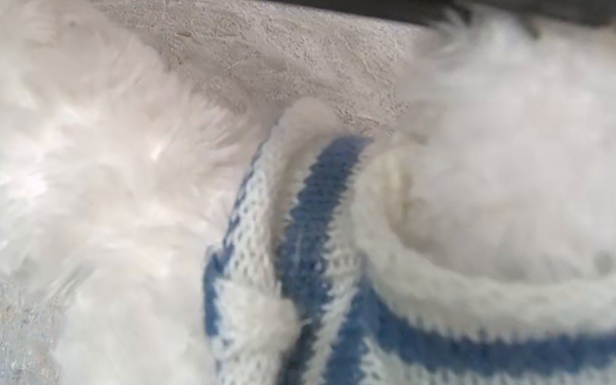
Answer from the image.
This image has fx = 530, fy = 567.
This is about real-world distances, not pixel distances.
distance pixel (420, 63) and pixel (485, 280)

about 2.7 cm

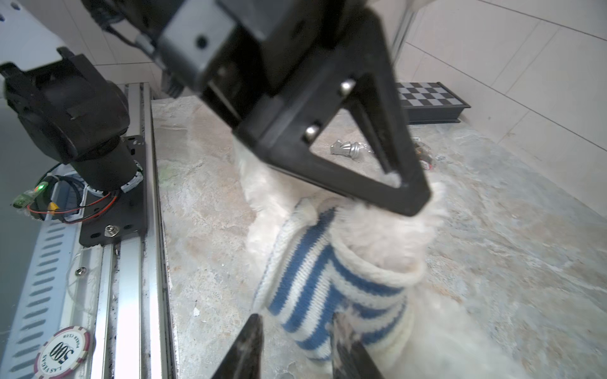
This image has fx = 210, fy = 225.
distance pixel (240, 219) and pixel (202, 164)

about 13.0 cm

